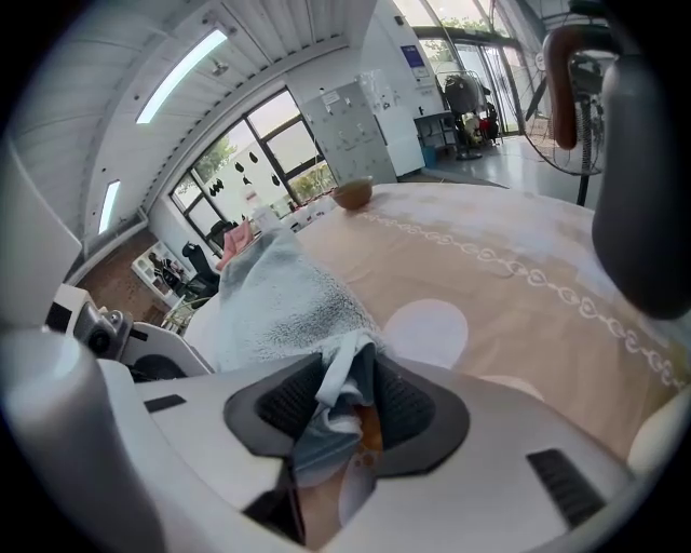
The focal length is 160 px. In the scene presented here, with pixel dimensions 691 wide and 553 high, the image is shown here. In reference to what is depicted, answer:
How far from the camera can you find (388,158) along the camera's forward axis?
2.18 metres

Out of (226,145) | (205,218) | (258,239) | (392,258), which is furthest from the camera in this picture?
(205,218)

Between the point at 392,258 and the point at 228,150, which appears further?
the point at 228,150

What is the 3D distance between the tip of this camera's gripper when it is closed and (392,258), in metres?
0.12

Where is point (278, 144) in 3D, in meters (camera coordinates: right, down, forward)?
(-1.321, -2.437, 2.434)

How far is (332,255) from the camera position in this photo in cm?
25.4

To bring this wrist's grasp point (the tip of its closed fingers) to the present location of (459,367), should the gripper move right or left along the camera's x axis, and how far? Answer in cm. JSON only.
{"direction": "right", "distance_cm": 7.7}

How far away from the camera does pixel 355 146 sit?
6.763ft

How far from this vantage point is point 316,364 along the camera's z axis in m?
0.10

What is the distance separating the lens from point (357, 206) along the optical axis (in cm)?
38.1

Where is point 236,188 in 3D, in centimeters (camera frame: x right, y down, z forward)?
(-234.5, -180.2, 280.1)

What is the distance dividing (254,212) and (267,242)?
3009 millimetres

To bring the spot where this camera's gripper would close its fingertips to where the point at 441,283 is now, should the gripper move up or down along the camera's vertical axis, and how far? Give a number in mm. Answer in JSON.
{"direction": "up", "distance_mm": 44}

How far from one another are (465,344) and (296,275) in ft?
0.58

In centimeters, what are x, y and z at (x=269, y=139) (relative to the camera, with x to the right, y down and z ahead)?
(-148.2, -251.7, 235.9)

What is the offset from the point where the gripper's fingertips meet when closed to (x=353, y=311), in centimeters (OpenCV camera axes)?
(1.1, -2.1, 2.8)

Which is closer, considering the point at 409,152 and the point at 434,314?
the point at 434,314

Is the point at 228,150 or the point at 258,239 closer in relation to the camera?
the point at 258,239

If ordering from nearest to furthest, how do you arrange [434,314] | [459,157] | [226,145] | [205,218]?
[434,314]
[459,157]
[226,145]
[205,218]

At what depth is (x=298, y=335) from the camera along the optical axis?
0.432 ft

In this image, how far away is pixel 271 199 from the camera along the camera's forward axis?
305.6 centimetres

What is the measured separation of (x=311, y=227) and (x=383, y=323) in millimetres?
362

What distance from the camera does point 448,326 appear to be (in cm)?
10.4

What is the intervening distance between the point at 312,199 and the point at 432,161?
2261mm

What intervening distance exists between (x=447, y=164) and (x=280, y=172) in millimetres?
2957

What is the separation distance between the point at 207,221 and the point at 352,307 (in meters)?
4.64

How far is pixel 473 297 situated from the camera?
110 millimetres
